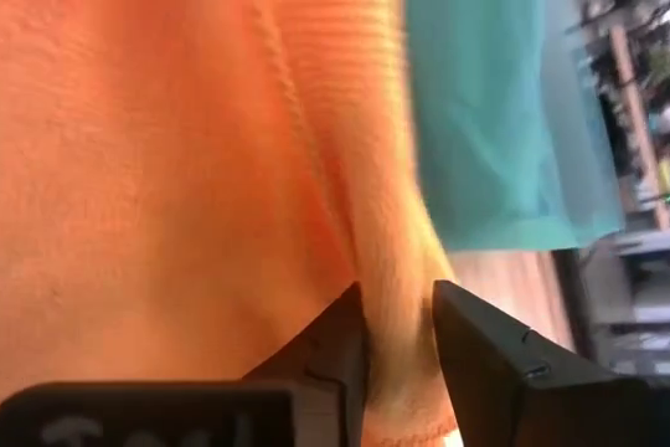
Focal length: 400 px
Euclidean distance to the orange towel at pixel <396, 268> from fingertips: 2 centimeters.
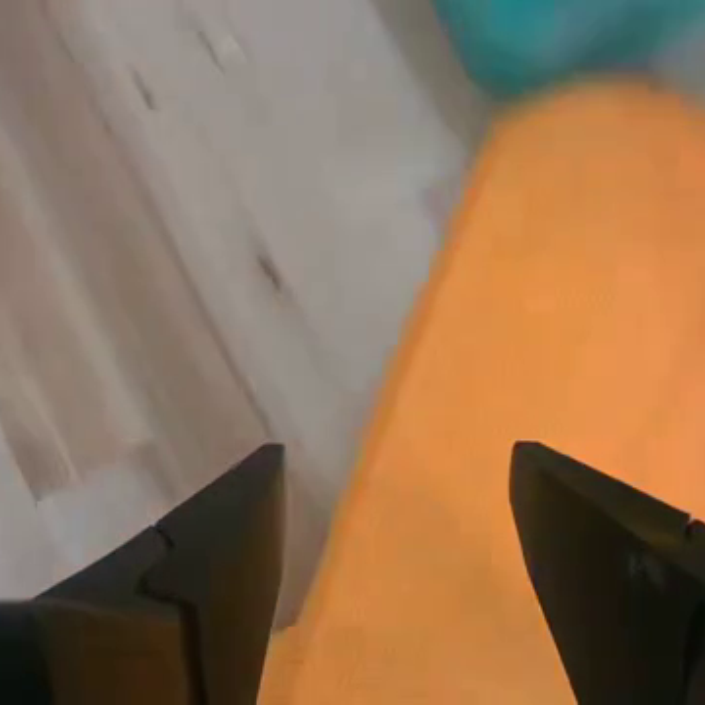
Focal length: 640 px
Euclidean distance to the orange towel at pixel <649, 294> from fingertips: 12 centimeters.
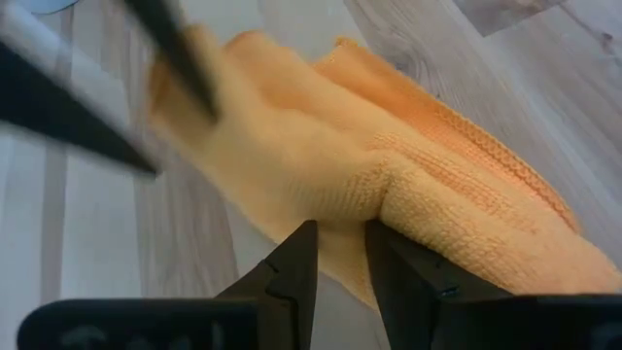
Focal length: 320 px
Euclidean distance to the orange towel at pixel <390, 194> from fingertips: 3 centimeters.
